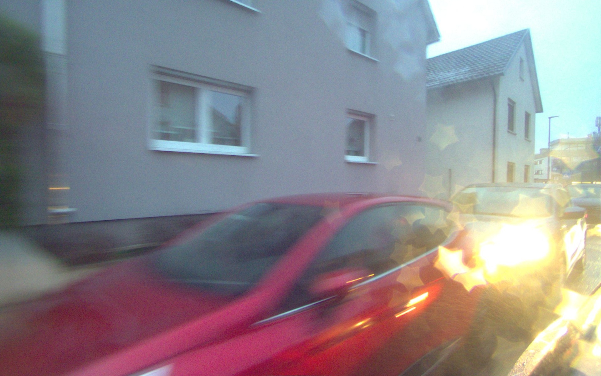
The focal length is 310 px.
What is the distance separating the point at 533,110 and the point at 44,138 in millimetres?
21289

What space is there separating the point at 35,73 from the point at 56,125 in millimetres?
974

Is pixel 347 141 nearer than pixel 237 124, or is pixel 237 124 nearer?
pixel 237 124

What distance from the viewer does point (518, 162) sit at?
1492 centimetres

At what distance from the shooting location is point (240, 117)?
6447mm

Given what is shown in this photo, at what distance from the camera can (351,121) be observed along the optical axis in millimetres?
8704

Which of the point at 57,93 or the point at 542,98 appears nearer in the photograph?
the point at 57,93

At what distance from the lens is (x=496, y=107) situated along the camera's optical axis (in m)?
13.0

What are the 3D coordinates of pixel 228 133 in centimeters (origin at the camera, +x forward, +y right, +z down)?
(631, -137, -100)

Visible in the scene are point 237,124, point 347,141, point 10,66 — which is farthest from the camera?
point 347,141

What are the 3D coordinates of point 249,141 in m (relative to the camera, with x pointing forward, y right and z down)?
(6.35, -0.95, -0.85)

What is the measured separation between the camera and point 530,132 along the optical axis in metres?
17.5

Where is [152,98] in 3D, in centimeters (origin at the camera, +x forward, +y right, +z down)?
(497, -230, -132)

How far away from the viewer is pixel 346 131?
8.63 m

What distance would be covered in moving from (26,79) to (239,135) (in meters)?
3.66

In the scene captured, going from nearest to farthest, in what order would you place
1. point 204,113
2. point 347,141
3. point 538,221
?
point 538,221, point 204,113, point 347,141

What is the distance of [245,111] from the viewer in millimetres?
6271

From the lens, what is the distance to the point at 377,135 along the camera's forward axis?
8.66 metres

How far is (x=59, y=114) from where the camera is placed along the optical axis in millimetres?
4102

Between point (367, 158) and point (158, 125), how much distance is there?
5573 millimetres

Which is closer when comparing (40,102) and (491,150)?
(40,102)

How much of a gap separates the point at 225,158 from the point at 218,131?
0.67 metres

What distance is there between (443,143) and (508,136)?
2.53 meters
